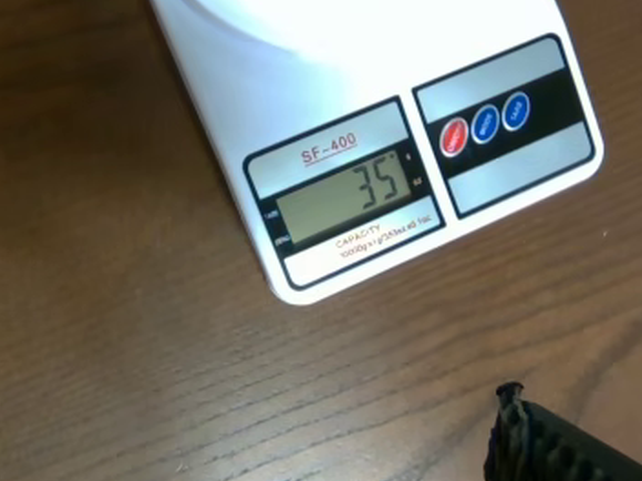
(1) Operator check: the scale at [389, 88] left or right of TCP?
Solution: right
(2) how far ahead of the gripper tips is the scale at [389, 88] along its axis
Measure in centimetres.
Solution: 16 centimetres
